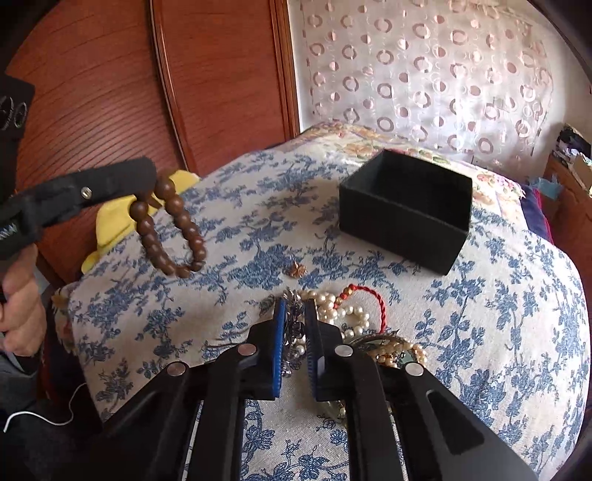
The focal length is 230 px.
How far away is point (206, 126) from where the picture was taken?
32.29 inches

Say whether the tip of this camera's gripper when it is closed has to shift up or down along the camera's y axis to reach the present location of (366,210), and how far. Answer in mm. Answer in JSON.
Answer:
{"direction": "up", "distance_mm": 73}

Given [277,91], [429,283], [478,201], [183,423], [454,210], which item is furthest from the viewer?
[277,91]

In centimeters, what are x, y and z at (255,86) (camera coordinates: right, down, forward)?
(-19.9, -83.4, 93.2)

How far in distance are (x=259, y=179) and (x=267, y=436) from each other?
341 millimetres

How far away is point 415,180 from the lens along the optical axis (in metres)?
0.260

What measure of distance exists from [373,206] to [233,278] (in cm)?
14.8

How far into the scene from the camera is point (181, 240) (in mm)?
266

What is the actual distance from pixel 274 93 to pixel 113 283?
1.247 metres

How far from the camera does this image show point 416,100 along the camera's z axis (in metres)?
1.386

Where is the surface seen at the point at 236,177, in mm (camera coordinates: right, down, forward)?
(-101, -123, 370)

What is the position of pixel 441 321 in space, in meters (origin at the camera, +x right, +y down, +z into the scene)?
(0.124, 0.060, 0.156)

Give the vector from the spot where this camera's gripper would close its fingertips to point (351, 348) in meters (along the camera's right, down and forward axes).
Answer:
(0.020, 0.001, -0.051)

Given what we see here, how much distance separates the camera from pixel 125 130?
1.828 ft

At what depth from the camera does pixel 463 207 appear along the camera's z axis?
0.734ft

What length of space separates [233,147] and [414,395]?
1143mm

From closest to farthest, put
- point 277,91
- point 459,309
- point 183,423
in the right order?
1. point 183,423
2. point 459,309
3. point 277,91

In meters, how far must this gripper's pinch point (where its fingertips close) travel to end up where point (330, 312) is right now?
0.046

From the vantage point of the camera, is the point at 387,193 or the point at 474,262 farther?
the point at 387,193

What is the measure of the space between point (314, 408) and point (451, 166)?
1.271m

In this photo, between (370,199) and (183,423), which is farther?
(370,199)

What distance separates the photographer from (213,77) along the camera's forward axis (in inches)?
28.57

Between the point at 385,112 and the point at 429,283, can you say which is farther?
the point at 385,112

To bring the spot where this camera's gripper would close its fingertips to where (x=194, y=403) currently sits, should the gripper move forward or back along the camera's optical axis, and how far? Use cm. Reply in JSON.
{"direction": "back", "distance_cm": 7.1}

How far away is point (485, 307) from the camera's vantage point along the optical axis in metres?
0.154

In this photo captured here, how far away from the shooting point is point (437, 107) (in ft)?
4.344

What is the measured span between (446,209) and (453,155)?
189.4 cm
